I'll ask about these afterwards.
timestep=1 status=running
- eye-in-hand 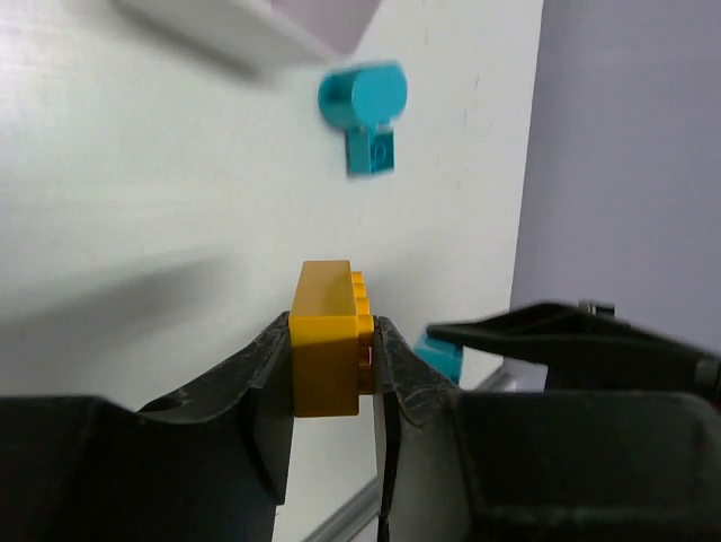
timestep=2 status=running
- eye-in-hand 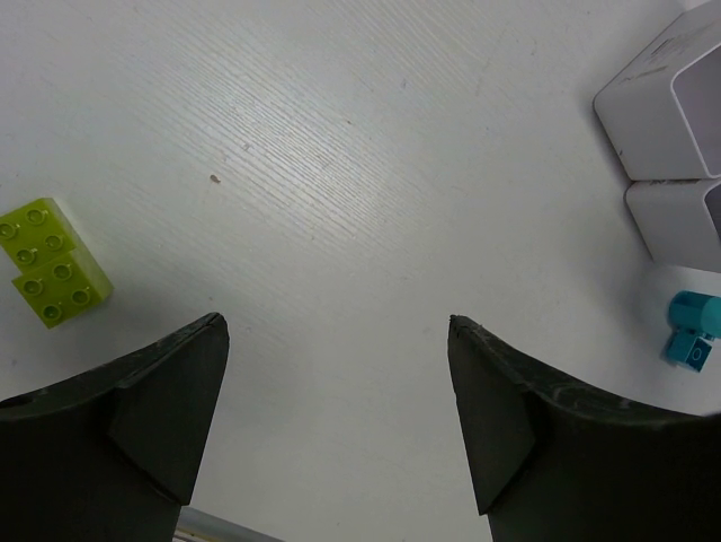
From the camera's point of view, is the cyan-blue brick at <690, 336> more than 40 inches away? Nope
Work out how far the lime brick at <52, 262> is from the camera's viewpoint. Around 9.1 inches
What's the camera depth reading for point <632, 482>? Around 2.2 inches
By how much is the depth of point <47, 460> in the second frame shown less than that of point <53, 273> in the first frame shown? 5.5 inches
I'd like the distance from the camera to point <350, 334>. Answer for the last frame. Around 13.3 inches
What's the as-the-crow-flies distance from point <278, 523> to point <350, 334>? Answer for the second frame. Around 6.3 inches
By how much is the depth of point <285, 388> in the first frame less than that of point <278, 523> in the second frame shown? 9.2 inches
